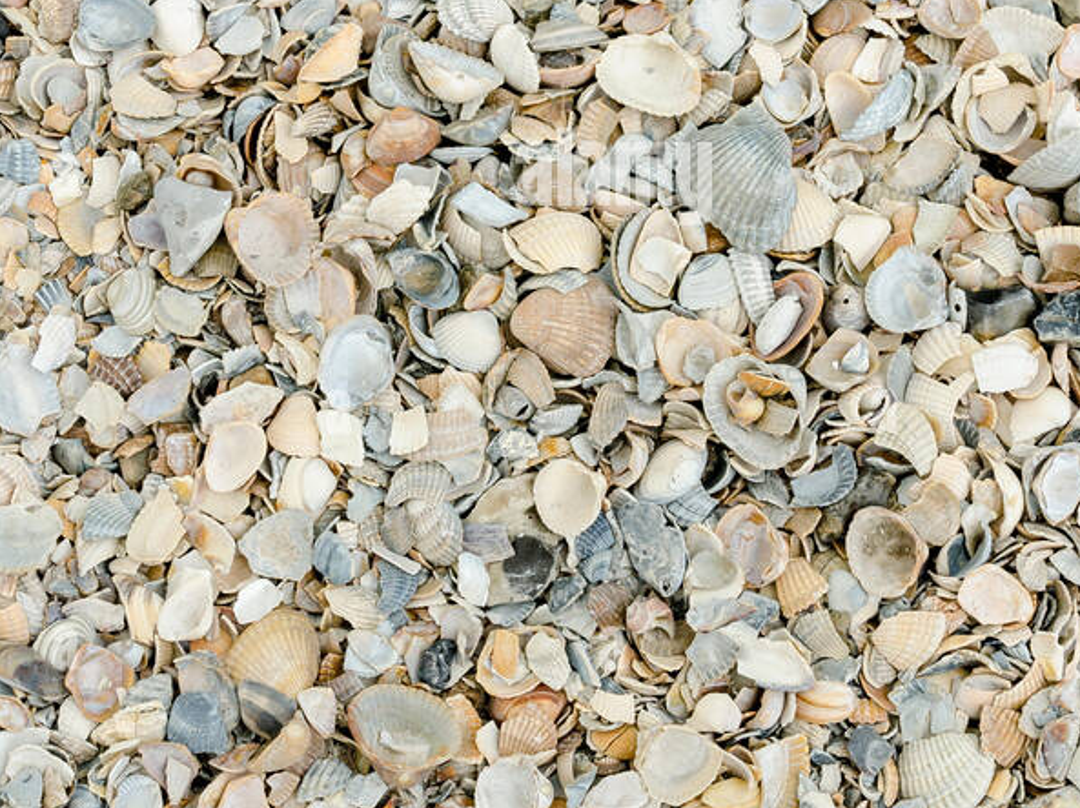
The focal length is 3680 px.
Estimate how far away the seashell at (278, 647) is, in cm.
101.5
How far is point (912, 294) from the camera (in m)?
1.032
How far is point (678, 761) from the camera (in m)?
1.001
